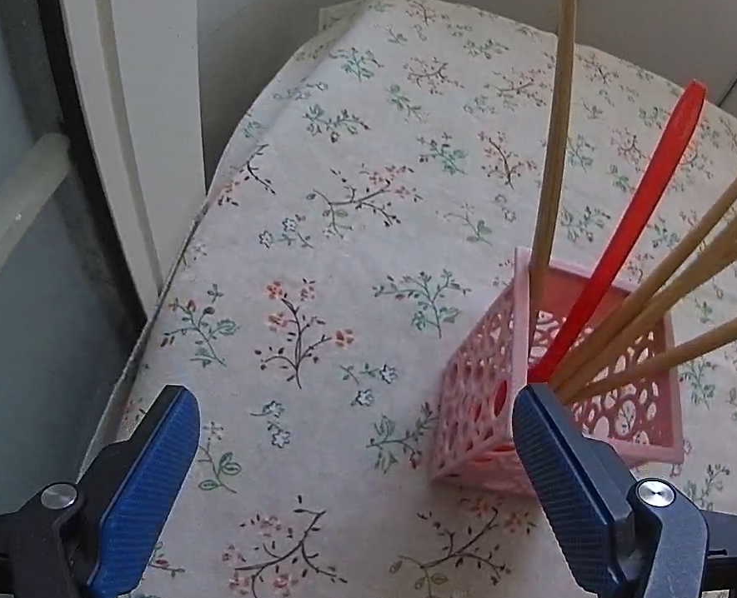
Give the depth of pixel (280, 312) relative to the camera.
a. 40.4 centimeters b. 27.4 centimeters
b. 27.4 centimeters
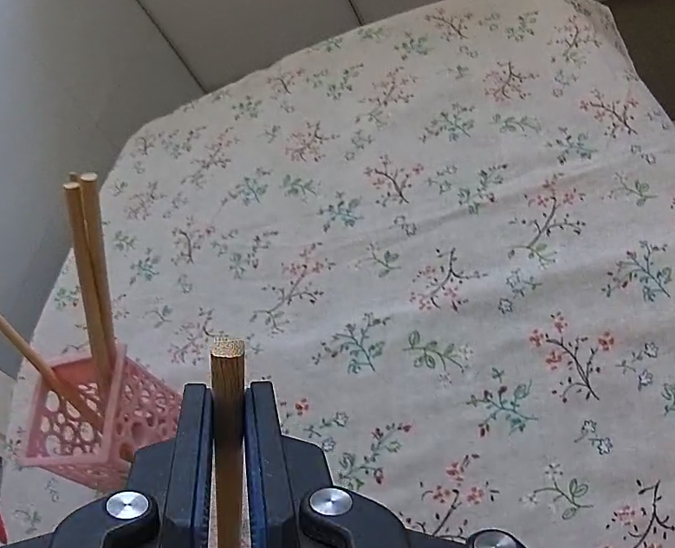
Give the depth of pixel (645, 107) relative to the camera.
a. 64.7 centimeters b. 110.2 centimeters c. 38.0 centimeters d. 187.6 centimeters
c. 38.0 centimeters
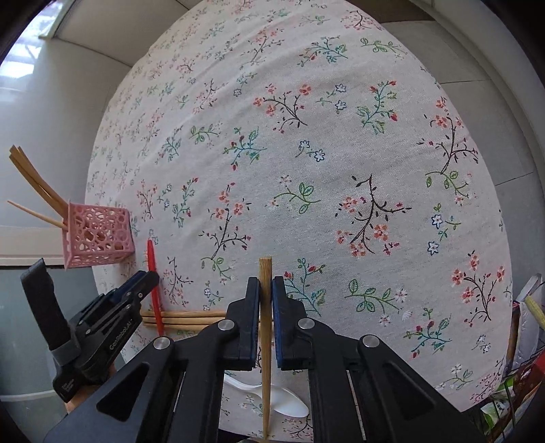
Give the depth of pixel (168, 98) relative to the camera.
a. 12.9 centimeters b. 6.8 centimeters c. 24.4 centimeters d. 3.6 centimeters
c. 24.4 centimeters
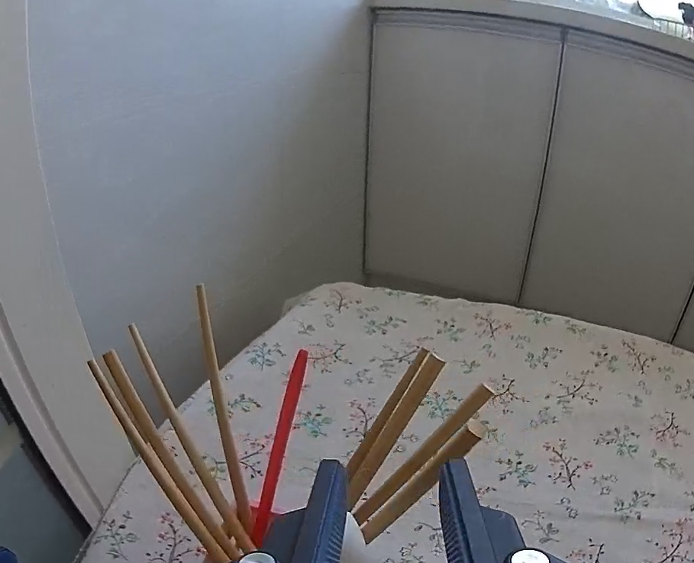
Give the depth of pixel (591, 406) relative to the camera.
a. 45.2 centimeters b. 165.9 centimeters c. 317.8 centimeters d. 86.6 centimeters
a. 45.2 centimeters
